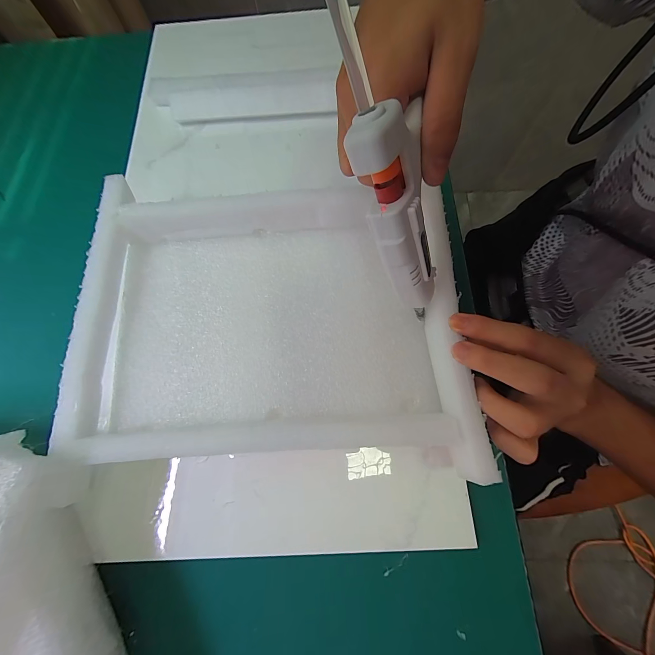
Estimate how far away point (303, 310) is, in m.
0.203
